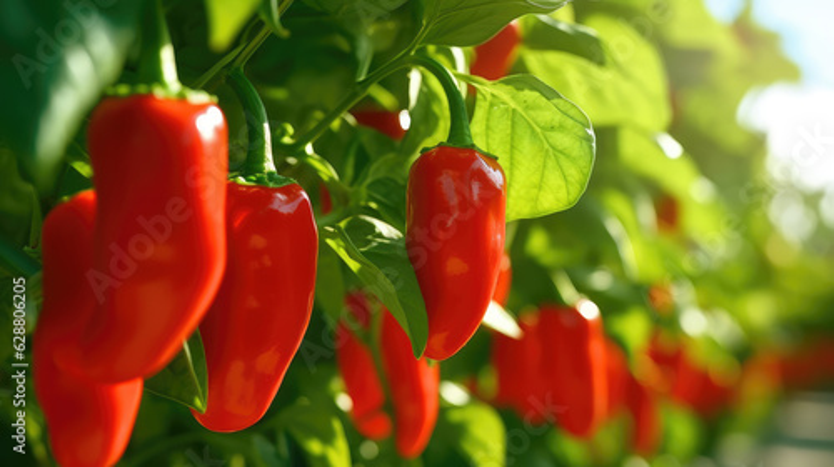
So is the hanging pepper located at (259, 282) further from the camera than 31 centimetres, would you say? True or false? True.
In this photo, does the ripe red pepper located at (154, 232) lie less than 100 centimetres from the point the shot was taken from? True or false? True.
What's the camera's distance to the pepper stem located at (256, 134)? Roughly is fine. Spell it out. Fifty-seven centimetres.
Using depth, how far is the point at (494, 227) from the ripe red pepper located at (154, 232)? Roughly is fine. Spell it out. Seventeen centimetres.
